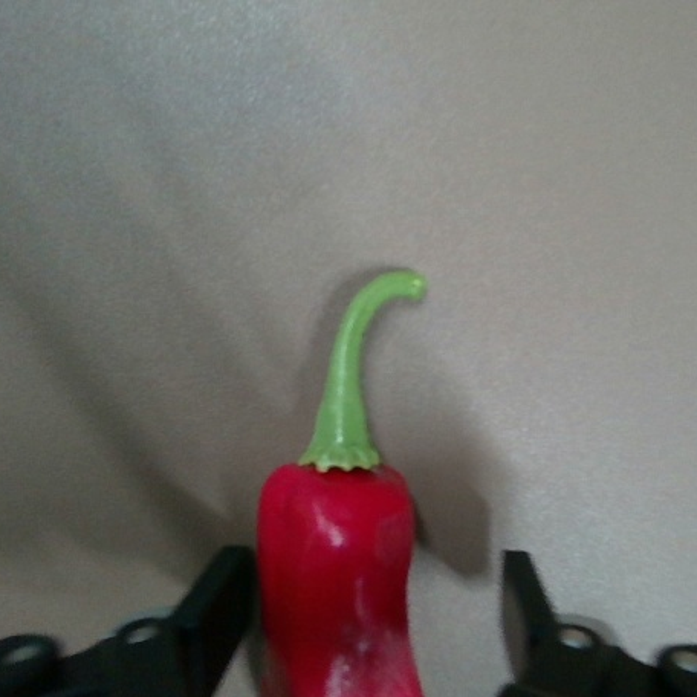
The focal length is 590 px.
the chili seen at column 340, row 596 distance from viewpoint: 12.2 cm.
the chili seen at column 340, row 596 lateral offset from jaws: Left: 0.5 cm.
